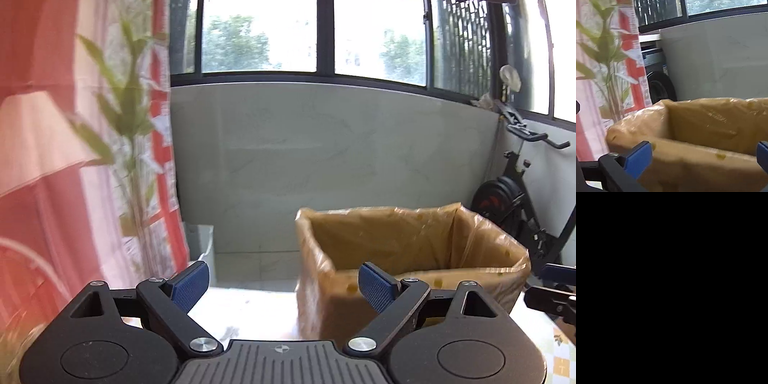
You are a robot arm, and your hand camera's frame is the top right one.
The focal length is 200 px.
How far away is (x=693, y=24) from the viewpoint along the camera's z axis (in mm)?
1436

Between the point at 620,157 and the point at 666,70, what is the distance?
150.1 cm

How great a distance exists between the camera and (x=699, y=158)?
0.680ft

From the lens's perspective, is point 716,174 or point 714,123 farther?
point 714,123

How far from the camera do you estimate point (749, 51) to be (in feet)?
4.262

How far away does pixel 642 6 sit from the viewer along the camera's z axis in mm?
1809

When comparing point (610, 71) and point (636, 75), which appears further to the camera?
point (636, 75)

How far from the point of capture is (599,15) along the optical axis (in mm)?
713

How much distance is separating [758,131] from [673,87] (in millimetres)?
1191

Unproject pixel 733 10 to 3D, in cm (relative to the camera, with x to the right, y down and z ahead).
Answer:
(45.6, -65.9, 138.3)

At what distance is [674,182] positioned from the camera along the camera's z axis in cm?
24.2

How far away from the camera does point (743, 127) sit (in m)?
0.364

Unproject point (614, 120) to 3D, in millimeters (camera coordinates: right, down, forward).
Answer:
(-238, 98, 788)

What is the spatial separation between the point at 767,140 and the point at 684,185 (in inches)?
7.67

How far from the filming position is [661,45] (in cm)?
159.0

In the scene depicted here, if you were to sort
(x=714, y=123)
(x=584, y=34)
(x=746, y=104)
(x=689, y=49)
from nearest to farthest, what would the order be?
(x=746, y=104)
(x=714, y=123)
(x=584, y=34)
(x=689, y=49)

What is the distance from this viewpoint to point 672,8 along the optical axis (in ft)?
5.459

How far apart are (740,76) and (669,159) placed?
50.21 inches

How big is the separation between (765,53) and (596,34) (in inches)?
42.76

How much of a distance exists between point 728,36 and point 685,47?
0.350 m

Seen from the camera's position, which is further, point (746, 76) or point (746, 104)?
point (746, 76)

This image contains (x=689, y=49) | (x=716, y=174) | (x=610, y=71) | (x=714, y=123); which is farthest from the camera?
(x=689, y=49)

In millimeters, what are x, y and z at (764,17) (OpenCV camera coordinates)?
(618, -547, 1183)
